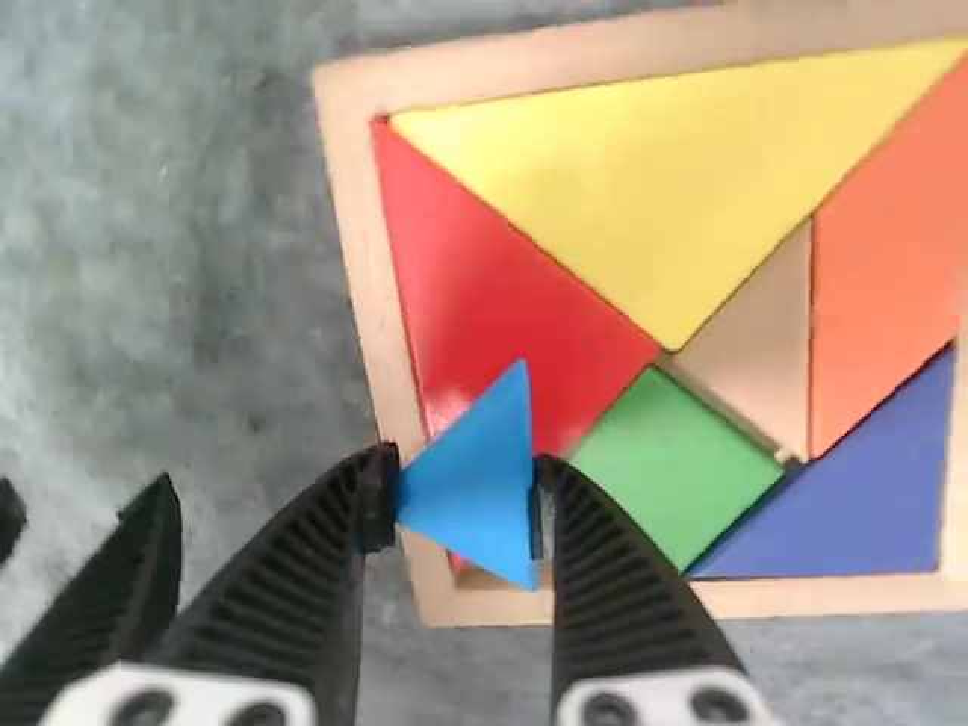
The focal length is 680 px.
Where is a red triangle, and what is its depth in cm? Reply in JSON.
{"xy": [489, 303], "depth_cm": 13.6}
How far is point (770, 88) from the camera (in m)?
0.117
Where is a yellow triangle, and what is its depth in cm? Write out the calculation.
Position in the image: (660, 188)
Edge pixels: (678, 75), (711, 312)
Span in pixels = sqrt((711 - 678)^2 + (312 - 75)^2) = 239 px
Real span: about 4.3 cm
Distance from the camera = focal length * real span / span in pixels = 680 * 4.3 / 239 = 12.2 cm
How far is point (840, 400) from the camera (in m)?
0.132
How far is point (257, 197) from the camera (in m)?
0.152
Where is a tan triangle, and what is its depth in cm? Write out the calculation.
Position in the image: (747, 356)
Edge pixels: (693, 338), (808, 340)
Span in pixels = sqrt((808 - 693)^2 + (340 - 338)^2) = 115 px
Real span: about 2.1 cm
Distance from the camera = focal length * real span / span in pixels = 680 * 2.1 / 115 = 12.4 cm
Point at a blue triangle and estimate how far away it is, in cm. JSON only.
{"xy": [858, 513], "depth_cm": 13.9}
